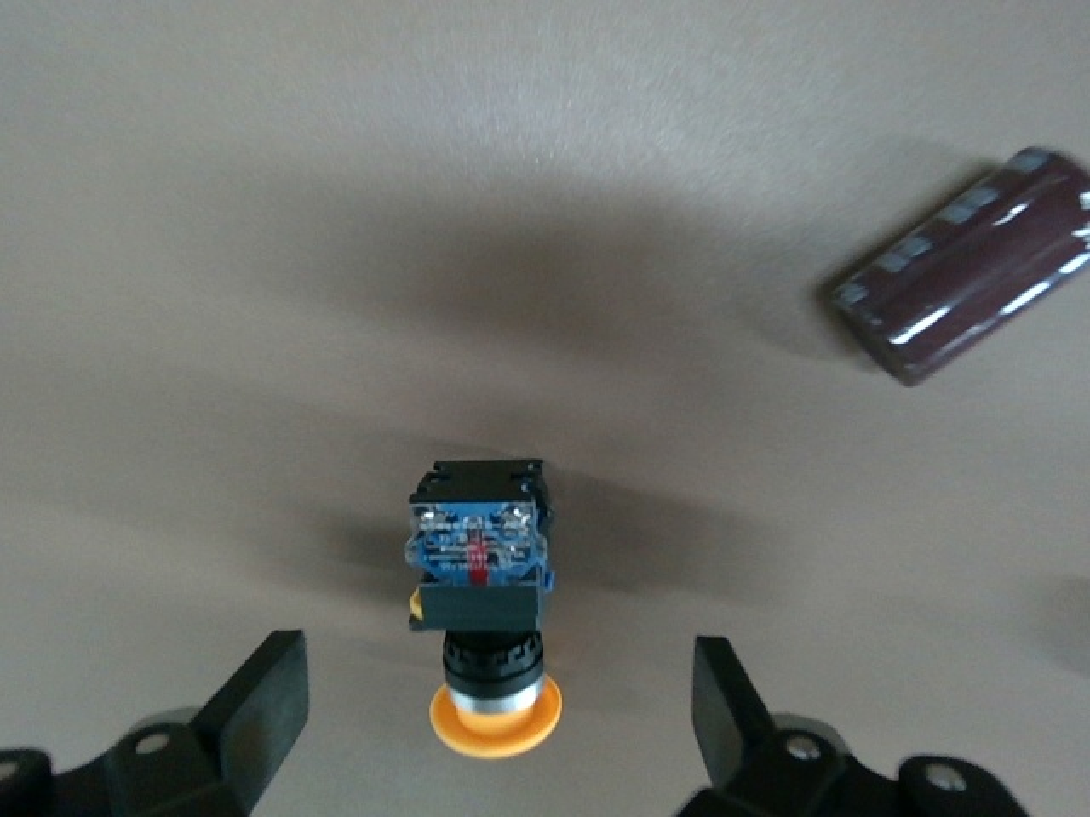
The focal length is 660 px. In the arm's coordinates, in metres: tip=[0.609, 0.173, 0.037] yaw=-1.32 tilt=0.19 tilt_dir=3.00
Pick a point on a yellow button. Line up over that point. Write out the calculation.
Yellow button: pixel (481, 598)
Where the gripper would land: (512, 619)
Error right in the picture ≈ -0.008 m
Error up in the picture ≈ 0.006 m
Picture right, in the arm's axes = (cos(yaw), sin(yaw)) = (cos(-1.32), sin(-1.32)) = (0.248, -0.969)
Picture up, in the arm's axes = (-sin(yaw), cos(yaw)) = (0.969, 0.248)
Move = error right × picture right + error up × picture up = -0.008 × (0.248, -0.969) + 0.006 × (0.969, 0.248) = (0.004, 0.009) m
Target = tip + move = (0.609, 0.173) + (0.004, 0.009) = (0.613, 0.182) m
Distance to move = √(0.004² + 0.009²) = 0.010 m
Lined up before the move (within 0.02 m)? 0.010 < 0.02, so yes
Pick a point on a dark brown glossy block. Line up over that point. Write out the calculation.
Dark brown glossy block: pixel (968, 262)
Where the gripper would land: (512, 619)
Error right in the picture ≈ 0.105 m
Error up in the picture ≈ 0.094 m
Picture right, in the arm's axes = (cos(yaw), sin(yaw)) = (cos(-1.32), sin(-1.32)) = (0.248, -0.969)
Picture up, in the arm's axes = (-sin(yaw), cos(yaw)) = (0.969, 0.248)
Move = error right × picture right + error up × picture up = 0.105 × (0.248, -0.969) + 0.094 × (0.969, 0.248) = (0.117, -0.078) m
Target = tip + move = (0.609, 0.173) + (0.117, -0.078) = (0.726, 0.095) m
Distance to move = √(0.117² + (-0.078)²) = 0.141 m
Lined up before the move (within 0.02 m)? 0.141 ≥ 0.02, so no
